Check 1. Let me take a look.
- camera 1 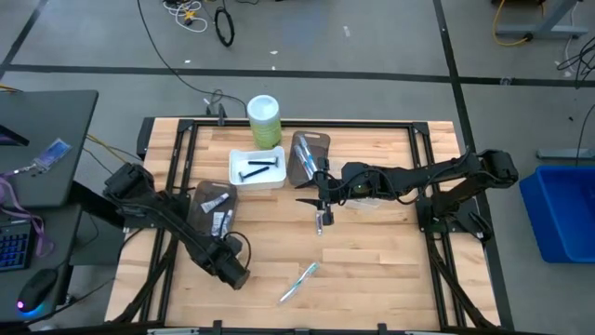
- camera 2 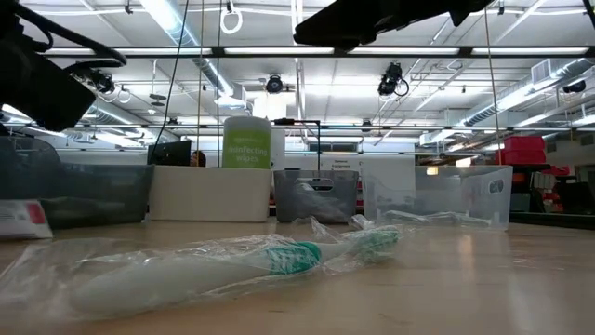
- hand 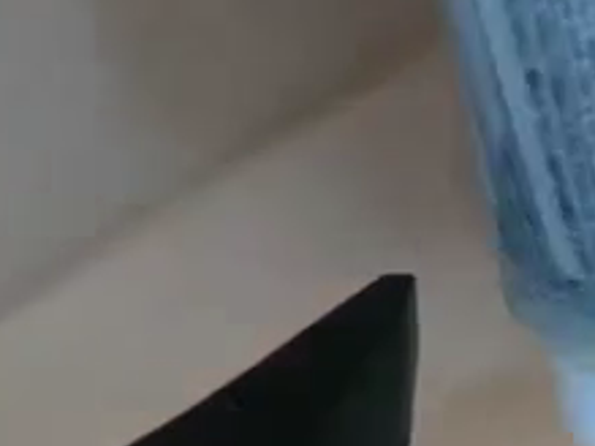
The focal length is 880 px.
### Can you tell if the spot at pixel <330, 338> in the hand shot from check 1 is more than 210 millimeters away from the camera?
Nope

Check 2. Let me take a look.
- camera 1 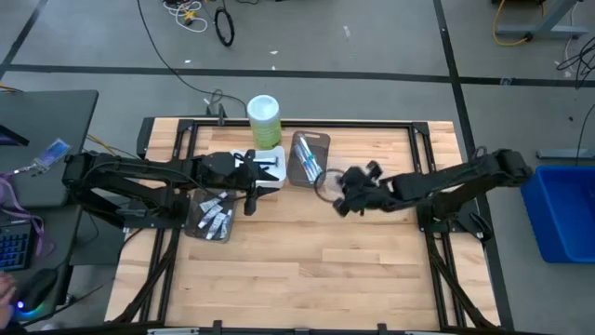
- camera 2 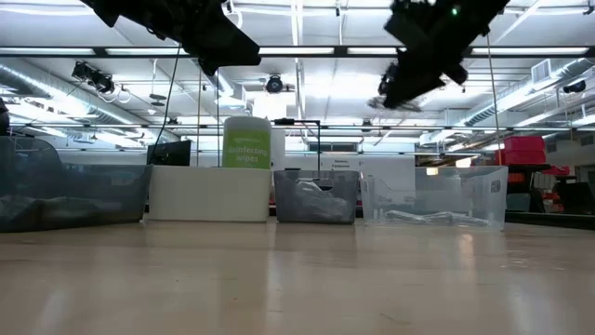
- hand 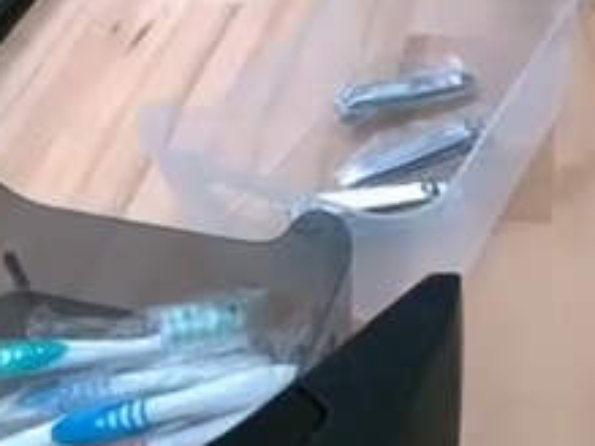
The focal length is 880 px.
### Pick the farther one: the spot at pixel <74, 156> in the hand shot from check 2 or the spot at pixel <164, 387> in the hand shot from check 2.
The spot at pixel <74, 156> in the hand shot from check 2

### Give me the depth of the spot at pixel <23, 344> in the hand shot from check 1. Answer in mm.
About 128 millimeters

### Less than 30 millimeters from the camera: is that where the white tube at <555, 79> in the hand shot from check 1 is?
Nope

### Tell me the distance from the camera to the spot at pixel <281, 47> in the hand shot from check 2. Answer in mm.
About 532 millimeters

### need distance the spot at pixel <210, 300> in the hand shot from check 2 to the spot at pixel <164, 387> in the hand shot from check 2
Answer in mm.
About 43 millimeters

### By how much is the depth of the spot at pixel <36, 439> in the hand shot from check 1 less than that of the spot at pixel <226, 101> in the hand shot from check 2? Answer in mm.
367 millimeters

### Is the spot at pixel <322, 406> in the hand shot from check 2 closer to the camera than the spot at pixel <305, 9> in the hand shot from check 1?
Yep

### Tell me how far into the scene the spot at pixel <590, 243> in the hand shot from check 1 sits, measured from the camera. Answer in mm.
About 78 millimeters

